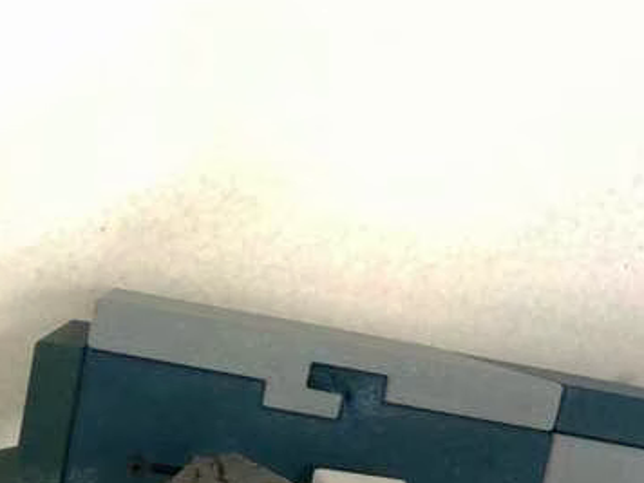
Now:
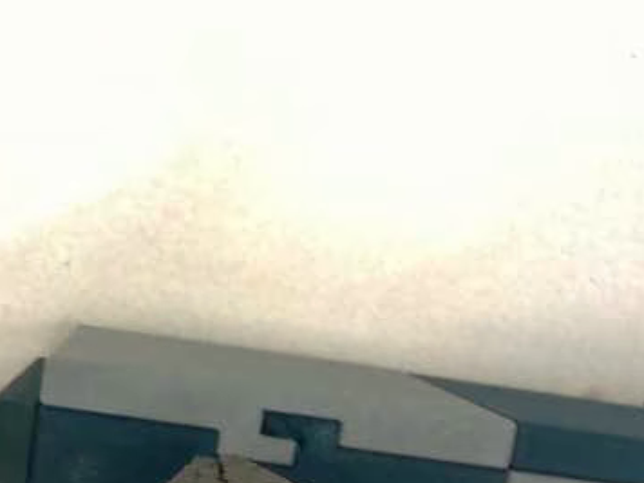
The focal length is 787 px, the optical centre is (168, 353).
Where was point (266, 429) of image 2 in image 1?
[313, 382]
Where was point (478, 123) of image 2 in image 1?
[517, 104]
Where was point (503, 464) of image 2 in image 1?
[548, 426]
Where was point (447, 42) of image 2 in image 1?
[490, 22]
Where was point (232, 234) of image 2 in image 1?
[268, 205]
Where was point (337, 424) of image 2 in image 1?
[384, 379]
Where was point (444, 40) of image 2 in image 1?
[486, 20]
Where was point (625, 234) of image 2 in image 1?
out of view
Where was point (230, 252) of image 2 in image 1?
[266, 223]
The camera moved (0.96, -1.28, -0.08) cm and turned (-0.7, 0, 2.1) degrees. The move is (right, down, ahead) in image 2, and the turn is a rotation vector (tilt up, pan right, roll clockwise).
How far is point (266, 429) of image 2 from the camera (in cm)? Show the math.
Same point in image 1: (313, 382)
Lens distortion: small
Without the rotation = (313, 382) rotated by (0.7, 0, -2.1) degrees = (314, 367)
Disparity in y = 367 - 429 = -62 px
Pixels from centre = 367 - 353 = 14 px
Depth = (focal length * move down - pixels from centre * move ahead) / disparity = (787 * (-1.28) - 14 * (-0.08)) / (-62) = (-1007.36 - (-1.12)) / (-62) = -1006.24 / (-62) = 16.2 cm
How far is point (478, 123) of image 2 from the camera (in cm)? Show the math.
Same point in image 1: (517, 104)
Lens distortion: small
Without the rotation = (517, 104) rotated by (0.7, 0, -2.1) degrees = (509, 81)
Disparity in y = 81 - 123 = -42 px
Pixels from centre = 81 - 353 = -272 px
Depth = (focal length * move down - pixels from centre * move ahead) / disparity = (787 * (-1.28) - (-272) * (-0.08)) / (-42) = (-1007.36 - 21.76) / (-42) = -1029.12 / (-42) = 24.5 cm
